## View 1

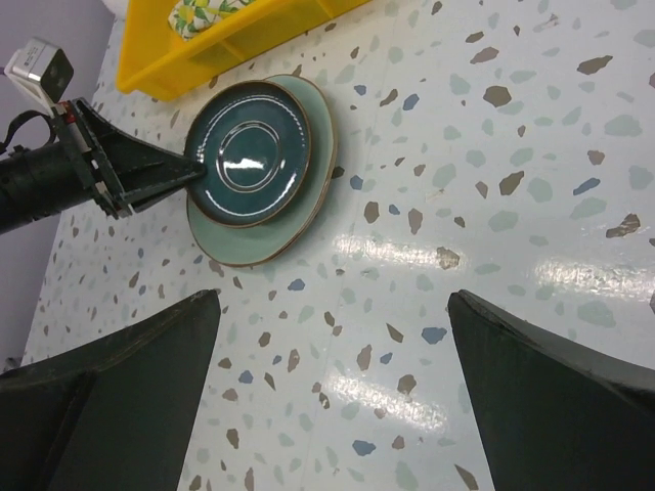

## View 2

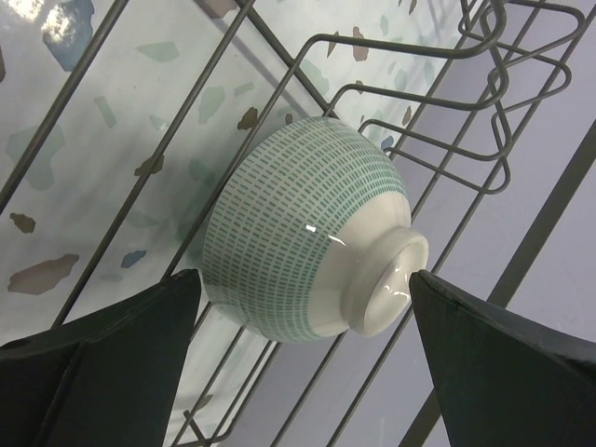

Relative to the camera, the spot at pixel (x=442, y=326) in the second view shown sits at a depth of 11 centimeters.
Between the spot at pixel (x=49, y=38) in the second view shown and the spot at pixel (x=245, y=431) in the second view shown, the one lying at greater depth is the spot at pixel (x=245, y=431) in the second view shown.
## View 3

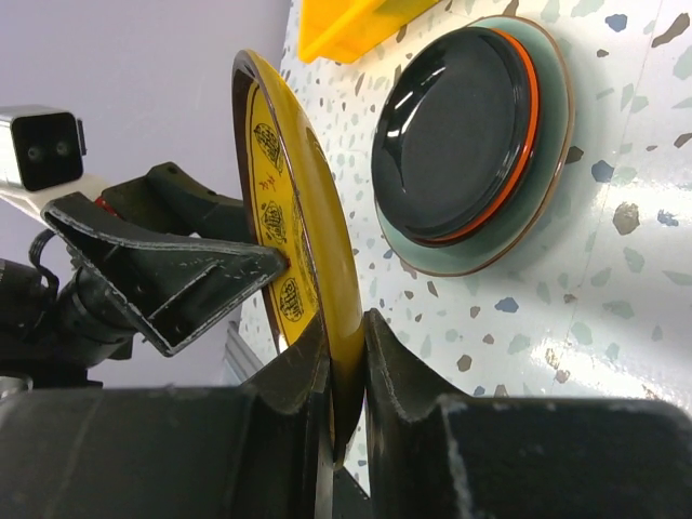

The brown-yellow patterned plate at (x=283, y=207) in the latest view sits 20 centimeters from the camera.
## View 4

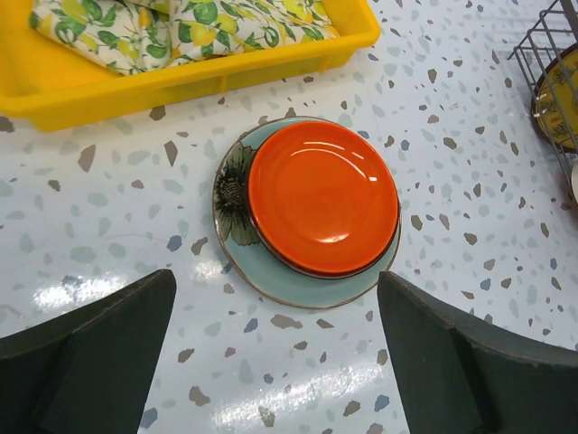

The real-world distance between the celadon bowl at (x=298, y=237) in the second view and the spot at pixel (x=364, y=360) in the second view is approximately 20 centimeters.
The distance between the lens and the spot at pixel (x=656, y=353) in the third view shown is 23 centimeters.
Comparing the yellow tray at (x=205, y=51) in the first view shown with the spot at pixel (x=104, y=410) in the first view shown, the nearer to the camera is the spot at pixel (x=104, y=410) in the first view shown.
